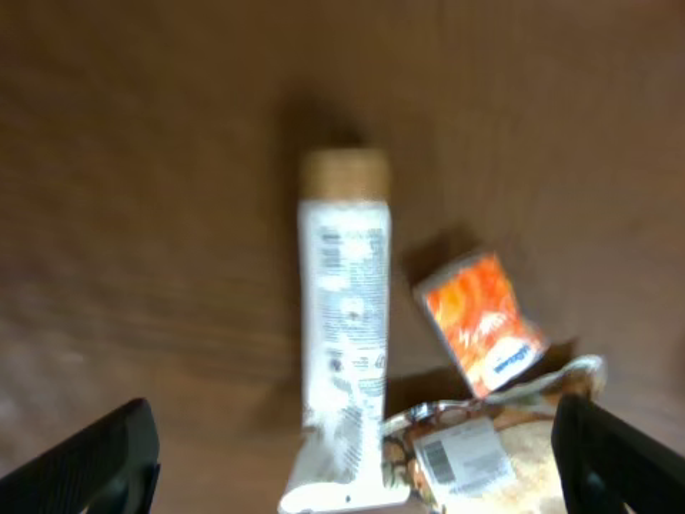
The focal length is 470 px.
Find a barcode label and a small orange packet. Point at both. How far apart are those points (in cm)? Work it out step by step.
Barcode label: at (465, 464), depth ≈ 26.9 cm
Small orange packet: at (465, 297), depth ≈ 27.1 cm
Offset across the image ≈ 9.7 cm
Depth offset = 27.1 - 26.9 = 0.2 cm
Distance = √(offset across the image² + depth offset²) = √(9.7² + 0.2²) = 9.7 cm
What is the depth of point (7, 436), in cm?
28.9
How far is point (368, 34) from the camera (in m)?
0.28
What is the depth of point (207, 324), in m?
0.29
